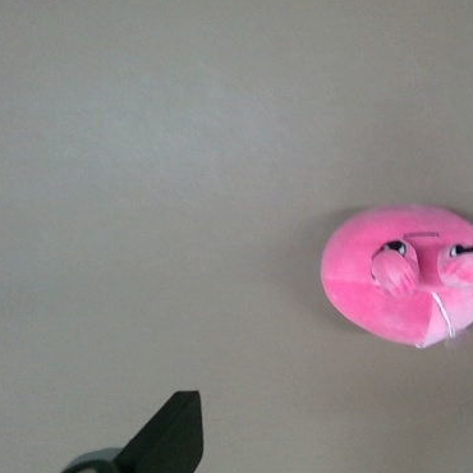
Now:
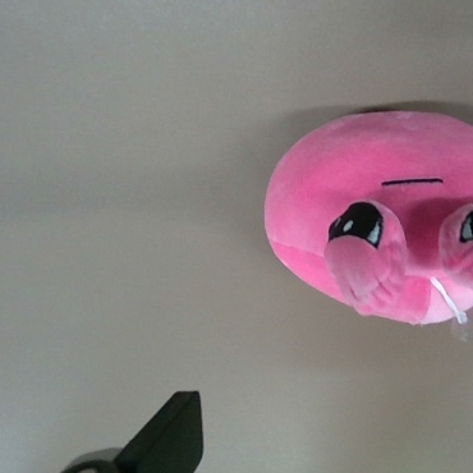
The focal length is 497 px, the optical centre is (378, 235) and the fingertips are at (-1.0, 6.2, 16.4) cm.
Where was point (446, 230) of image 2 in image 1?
[441, 254]
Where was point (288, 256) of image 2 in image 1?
[337, 289]
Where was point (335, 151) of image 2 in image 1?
[374, 220]
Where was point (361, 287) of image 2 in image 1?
[394, 275]
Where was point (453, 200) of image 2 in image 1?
[445, 244]
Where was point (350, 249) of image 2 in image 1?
[389, 255]
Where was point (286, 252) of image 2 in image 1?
[337, 286]
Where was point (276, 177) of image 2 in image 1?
[333, 240]
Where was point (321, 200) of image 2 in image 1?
[365, 246]
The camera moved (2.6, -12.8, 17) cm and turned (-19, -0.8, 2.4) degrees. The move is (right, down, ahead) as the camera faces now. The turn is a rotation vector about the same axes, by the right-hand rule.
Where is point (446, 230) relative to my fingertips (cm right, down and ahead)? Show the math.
Same point in image 1: (441, 254)
Lens distortion: small
Without the rotation = (441, 254) rotated by (19, 0.8, -2.4) degrees = (448, 82)
Disparity in y = 82 - 230 = -148 px
Pixels from centre = 82 - 235 = -153 px
Depth = (focal length × move down - pixels from centre × move ahead) / disparity = (497 × (-12.8) - (-153) × 17) / (-148) = (-6361.6 - (-2601)) / (-148) = -3760.6 / (-148) = 25.4 cm
Right of the camera = (x - centre x) × depth / focal length = (446 - 378) × 25.4 / 497 = 3.5 cm
Down from the camera = (y - centre y) × depth / focal length = (230 - 235) × 25.4 / 497 = -0.3 cm
Offset = (right, down, depth) - fingertips = (3.5, -0.3, 25.4) - (-1.0, 6.2, 16.4) = (4.5, -6.5, 9.0) cm
Between the fingers? no
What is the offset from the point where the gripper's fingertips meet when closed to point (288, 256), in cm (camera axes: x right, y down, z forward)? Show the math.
Same point in image 1: (337, 289)
Lens distortion: small
Without the rotation = (337, 289) rotated by (19, 0.8, -2.4) degrees = (342, 124)
Disparity in y = 124 - 256 = -132 px
Pixels from centre = 124 - 235 = -111 px
Depth = (focal length × move down - pixels from centre × move ahead) / disparity = (497 × (-12.8) - (-111) × 17) / (-132) = (-6361.6 - (-1887)) / (-132) = -4474.6 / (-132) = 33.9 cm
Right of the camera = (x - centre x) × depth / focal length = (288 - 378) × 33.9 / 497 = -6.1 cm
Down from the camera = (y - centre y) × depth / focal length = (256 - 235) × 33.9 / 497 = 1.4 cm
Offset = (right, down, depth) - fingertips = (-6.1, 1.4, 33.9) - (-1.0, 6.2, 16.4) = (-5.1, -4.8, 17.5) cm
Between the fingers? no
